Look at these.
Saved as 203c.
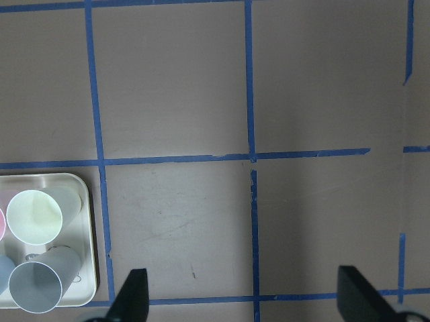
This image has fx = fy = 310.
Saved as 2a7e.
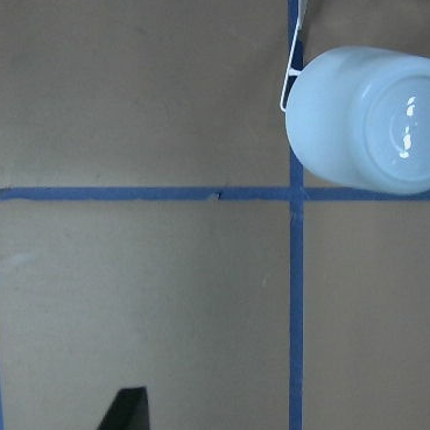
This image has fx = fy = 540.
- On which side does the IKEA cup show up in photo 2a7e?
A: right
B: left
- A
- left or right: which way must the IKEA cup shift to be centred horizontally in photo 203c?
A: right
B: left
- A
